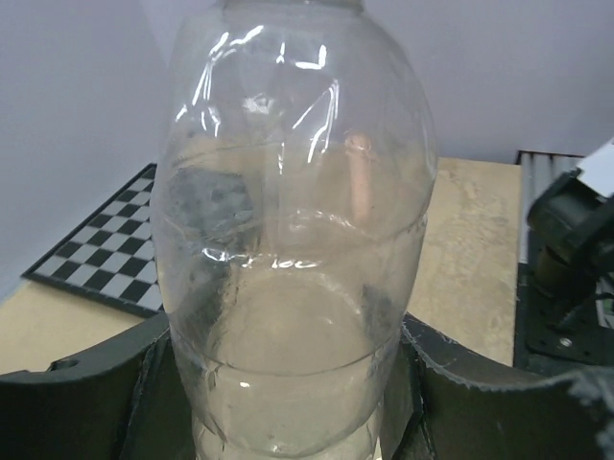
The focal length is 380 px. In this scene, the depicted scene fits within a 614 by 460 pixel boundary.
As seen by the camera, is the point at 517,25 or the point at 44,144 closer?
the point at 517,25

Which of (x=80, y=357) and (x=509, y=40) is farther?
(x=509, y=40)

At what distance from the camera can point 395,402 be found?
10.3 centimetres

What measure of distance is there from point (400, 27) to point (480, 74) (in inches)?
5.75

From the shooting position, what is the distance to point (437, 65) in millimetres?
600

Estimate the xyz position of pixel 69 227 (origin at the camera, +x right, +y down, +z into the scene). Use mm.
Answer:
(-444, -10, 676)

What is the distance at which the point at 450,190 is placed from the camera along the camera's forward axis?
0.61 m

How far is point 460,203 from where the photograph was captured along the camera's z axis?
58.7 centimetres

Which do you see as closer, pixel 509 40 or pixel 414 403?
pixel 414 403

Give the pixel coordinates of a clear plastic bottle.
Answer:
(293, 240)

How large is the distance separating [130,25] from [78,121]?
0.736 ft

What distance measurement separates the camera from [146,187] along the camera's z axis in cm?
70.6

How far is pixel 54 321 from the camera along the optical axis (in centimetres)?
52.4

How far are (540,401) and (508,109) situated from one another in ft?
2.22

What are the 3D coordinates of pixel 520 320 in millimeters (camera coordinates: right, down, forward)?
(239, 101, 427)

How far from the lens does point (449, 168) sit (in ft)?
2.15

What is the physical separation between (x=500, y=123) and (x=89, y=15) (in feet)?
2.42

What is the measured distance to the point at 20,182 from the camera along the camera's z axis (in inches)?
23.37
